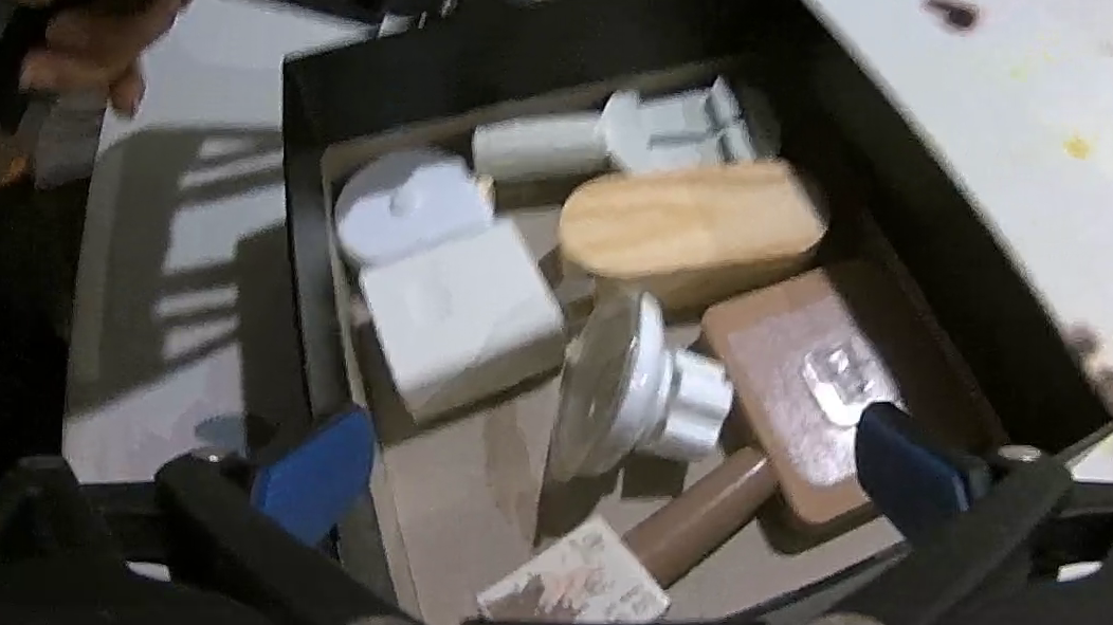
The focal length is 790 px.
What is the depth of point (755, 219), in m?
0.25
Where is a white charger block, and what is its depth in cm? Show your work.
Position in the image: (466, 314)
Opposite edges: (383, 349), (551, 291)
Size in the image = sqrt((551 - 383)**2 + (349 - 291)**2) = 178 px
True size ~ 5.1 cm
Distance from the camera = focal length * true size / size in the image = 790 * 5.1 / 178 = 22.6 cm
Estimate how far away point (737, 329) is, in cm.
23.2
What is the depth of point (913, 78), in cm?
33.7
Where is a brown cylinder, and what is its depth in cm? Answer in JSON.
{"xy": [724, 500], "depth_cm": 19.9}
